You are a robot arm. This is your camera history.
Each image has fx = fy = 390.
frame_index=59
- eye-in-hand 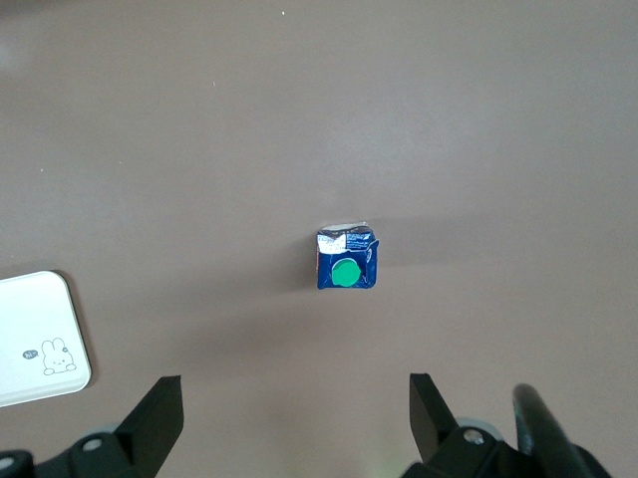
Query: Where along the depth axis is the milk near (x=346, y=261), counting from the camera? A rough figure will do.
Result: 17 inches
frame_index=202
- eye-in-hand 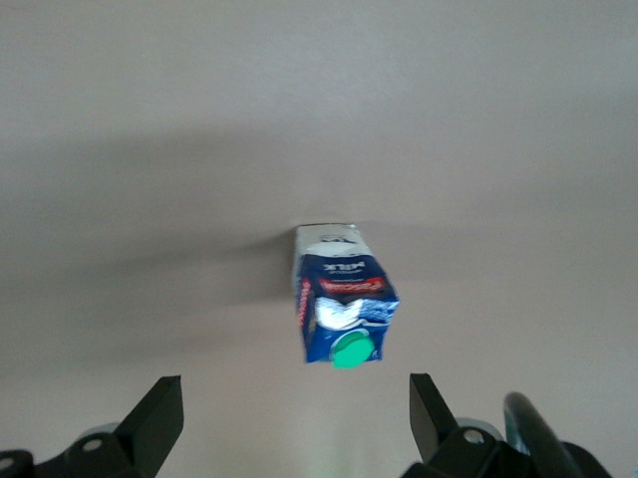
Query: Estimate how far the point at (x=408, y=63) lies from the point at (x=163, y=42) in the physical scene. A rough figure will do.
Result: 10 inches
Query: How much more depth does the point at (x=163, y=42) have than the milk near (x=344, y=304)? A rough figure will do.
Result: 4 inches
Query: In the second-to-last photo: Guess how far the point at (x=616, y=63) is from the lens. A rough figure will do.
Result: 24 inches
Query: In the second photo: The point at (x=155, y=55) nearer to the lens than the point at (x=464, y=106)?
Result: yes
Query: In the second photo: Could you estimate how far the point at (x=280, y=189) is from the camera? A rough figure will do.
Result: 18 inches
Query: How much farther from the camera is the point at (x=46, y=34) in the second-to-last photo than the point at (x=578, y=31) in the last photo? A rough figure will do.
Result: 7 inches
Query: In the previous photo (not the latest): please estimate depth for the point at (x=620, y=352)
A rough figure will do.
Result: 26 inches
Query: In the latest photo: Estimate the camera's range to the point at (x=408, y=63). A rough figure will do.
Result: 17 inches
